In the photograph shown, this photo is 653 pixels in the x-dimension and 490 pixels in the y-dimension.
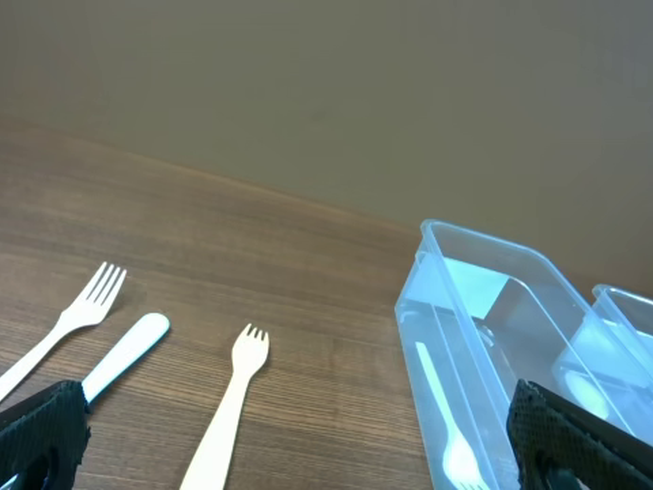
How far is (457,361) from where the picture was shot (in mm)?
316

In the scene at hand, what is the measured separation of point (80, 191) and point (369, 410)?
37.1 centimetres

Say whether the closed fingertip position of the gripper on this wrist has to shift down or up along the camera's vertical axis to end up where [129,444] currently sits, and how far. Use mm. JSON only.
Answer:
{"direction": "down", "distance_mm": 82}

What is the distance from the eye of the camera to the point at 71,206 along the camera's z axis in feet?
1.411

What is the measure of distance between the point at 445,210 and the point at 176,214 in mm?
379

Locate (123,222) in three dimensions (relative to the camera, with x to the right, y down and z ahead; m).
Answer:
(-0.207, -0.023, 0.436)

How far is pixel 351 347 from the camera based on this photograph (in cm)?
38.7

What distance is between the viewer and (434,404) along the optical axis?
0.330m

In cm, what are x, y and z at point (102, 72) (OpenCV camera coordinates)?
(-28.1, -21.7, 53.6)

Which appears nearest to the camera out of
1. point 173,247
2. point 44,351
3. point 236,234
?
point 44,351

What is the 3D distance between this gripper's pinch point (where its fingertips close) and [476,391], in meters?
0.220

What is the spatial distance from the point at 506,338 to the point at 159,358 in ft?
1.117

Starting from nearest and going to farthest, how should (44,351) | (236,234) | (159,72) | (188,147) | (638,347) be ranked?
1. (44,351)
2. (638,347)
3. (236,234)
4. (159,72)
5. (188,147)

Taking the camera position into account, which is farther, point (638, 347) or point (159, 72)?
point (159, 72)

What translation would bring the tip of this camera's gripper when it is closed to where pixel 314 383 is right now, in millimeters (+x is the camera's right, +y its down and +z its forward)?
(-2, 72, 243)

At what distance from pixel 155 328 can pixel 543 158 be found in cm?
54.3

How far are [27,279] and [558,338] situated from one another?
18.01 inches

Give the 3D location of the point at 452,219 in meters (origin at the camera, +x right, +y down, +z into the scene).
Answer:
(0.183, -0.037, 0.660)

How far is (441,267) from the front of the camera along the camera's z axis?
0.367 meters

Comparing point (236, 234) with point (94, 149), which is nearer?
point (236, 234)

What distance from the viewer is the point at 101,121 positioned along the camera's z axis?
1.852 feet

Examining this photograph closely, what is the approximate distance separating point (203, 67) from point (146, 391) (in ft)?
1.345

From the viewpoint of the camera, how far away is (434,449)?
1.018 feet

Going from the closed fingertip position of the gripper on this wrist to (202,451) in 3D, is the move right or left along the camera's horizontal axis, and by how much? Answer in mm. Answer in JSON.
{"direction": "left", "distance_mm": 68}

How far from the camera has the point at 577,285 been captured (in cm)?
68.4

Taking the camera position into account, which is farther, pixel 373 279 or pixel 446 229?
pixel 373 279

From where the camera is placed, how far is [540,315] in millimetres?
435
